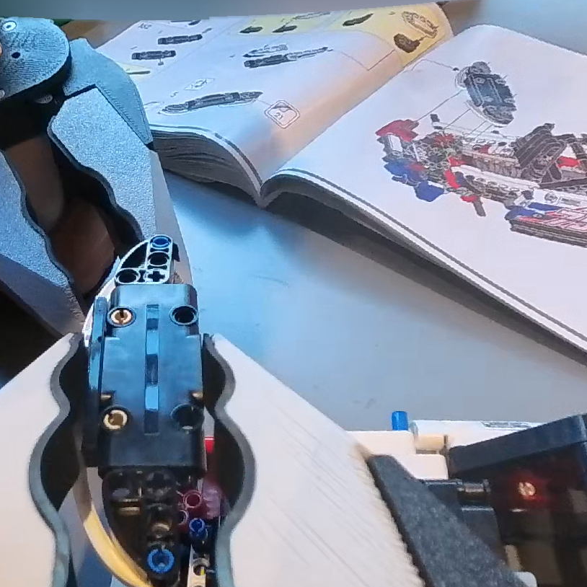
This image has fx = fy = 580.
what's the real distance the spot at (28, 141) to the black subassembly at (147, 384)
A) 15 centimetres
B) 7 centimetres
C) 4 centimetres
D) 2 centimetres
A
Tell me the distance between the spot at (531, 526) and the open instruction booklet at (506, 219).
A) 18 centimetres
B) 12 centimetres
A
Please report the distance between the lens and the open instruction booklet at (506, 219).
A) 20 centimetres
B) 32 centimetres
B
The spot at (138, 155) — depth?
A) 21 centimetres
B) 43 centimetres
A
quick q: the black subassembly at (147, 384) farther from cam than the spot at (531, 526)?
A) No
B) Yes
A
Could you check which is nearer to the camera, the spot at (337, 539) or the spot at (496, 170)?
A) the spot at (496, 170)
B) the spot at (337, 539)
B
